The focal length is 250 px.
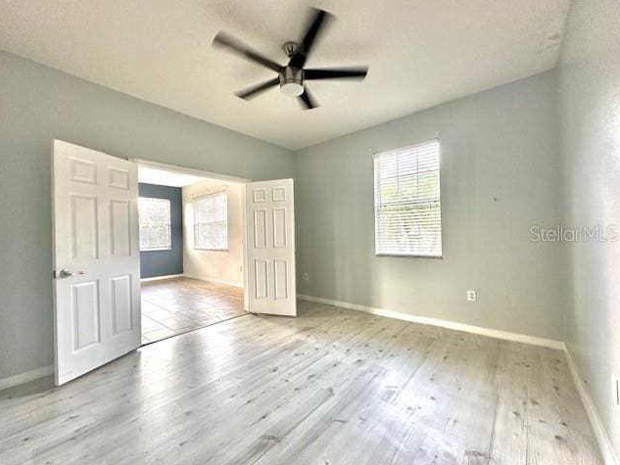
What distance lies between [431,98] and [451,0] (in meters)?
1.36

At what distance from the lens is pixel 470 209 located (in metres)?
2.94

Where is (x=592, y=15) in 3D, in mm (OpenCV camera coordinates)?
(1580, -1220, 1416)

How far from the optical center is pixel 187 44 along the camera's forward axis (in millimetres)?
2034

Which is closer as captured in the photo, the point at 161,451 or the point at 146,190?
the point at 161,451

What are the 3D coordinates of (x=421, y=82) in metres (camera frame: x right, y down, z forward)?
(1.17, -1.57, 2.64)

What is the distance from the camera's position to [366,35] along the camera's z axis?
1.98 m

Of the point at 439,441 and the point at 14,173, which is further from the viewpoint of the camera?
the point at 14,173

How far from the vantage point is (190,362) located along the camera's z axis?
2.39 m

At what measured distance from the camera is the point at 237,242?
617 centimetres

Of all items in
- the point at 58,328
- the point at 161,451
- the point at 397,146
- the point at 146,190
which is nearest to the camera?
the point at 161,451

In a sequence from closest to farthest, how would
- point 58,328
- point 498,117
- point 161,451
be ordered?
point 161,451 → point 58,328 → point 498,117

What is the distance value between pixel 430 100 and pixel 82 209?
3840 millimetres

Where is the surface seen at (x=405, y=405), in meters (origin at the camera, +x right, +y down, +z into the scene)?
(0.66, 1.20, 1.74)

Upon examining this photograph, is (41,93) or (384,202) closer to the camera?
(41,93)

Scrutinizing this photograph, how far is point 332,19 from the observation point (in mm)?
1508

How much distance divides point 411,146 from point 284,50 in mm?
2058

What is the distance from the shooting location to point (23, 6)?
1.65 metres

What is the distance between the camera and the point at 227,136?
3.70 meters

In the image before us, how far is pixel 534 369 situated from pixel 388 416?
1491 millimetres

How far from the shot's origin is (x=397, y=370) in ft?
7.18

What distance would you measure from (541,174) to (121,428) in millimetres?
4065

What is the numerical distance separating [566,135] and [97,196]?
421 cm
